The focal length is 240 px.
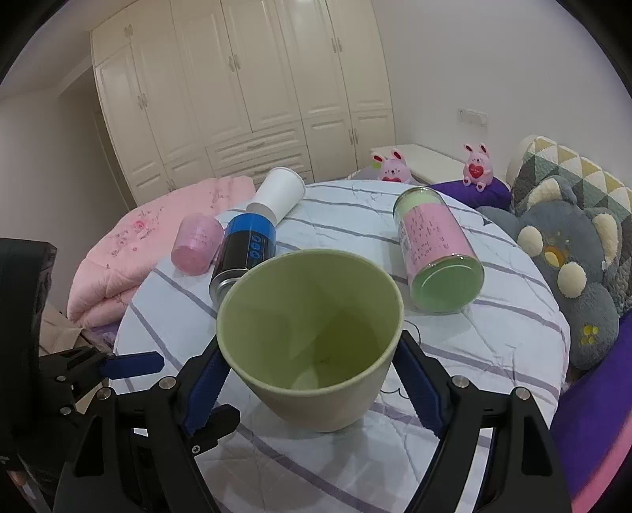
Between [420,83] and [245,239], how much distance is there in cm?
174.4

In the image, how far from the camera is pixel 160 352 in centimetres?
21.2

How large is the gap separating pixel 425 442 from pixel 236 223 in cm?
27.1

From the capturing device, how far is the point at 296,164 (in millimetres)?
1862

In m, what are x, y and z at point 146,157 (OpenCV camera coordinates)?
(-1.363, -0.937, 1.514)

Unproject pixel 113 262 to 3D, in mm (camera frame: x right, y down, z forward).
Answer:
(-777, -33, 725)

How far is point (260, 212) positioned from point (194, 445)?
11.93 inches

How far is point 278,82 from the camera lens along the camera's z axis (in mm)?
1416

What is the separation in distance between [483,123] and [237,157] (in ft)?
5.650

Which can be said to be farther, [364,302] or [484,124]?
[484,124]

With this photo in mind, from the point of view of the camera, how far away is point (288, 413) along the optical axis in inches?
3.62

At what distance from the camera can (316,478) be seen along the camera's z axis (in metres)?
0.111

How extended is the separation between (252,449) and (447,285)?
0.190 meters

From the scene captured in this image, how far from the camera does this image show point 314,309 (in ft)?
0.470

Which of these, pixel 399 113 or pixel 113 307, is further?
pixel 399 113

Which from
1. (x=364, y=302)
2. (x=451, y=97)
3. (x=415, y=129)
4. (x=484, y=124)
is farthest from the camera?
(x=415, y=129)

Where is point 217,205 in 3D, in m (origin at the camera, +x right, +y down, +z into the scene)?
(-0.440, -0.302, 1.051)

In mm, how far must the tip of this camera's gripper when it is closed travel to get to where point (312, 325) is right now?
20

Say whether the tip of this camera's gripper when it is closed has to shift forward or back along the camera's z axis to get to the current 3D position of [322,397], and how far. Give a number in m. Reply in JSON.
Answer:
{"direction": "back", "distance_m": 0.055}

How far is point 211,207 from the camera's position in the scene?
1018 millimetres

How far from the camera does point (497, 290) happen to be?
0.192 meters

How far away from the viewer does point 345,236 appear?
12.18 inches

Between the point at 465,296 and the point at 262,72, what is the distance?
1.957 m

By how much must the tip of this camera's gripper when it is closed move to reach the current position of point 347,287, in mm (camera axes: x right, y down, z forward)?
(18, -27, 0)

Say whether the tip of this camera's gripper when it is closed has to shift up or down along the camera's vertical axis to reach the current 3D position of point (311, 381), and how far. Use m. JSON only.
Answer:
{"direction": "down", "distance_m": 0.042}

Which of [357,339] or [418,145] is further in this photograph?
[418,145]

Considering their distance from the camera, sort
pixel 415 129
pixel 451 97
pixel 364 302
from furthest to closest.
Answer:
pixel 415 129 → pixel 451 97 → pixel 364 302
